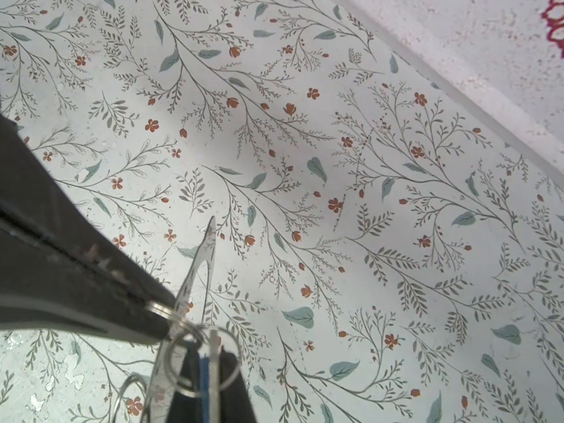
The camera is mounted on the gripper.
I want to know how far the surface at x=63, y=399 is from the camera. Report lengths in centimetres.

27.2 centimetres.

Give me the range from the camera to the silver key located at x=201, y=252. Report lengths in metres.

0.334 metres.

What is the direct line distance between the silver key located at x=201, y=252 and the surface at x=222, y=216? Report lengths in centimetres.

4.6 centimetres.

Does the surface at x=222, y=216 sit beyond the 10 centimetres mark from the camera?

Yes.

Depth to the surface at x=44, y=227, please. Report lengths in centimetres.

6.3 centimetres.

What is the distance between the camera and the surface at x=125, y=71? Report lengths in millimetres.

367 millimetres.

